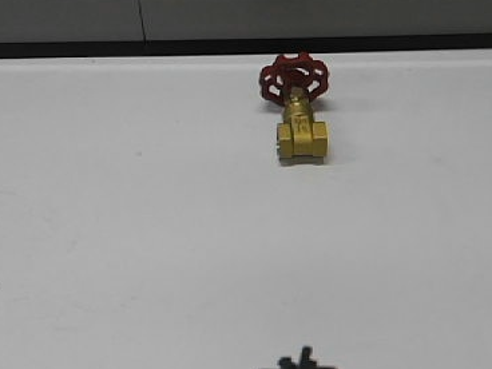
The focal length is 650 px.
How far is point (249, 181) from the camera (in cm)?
45.3
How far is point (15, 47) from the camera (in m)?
0.533
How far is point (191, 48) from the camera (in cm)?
54.6
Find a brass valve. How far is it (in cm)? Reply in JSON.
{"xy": [293, 80], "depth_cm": 47.7}
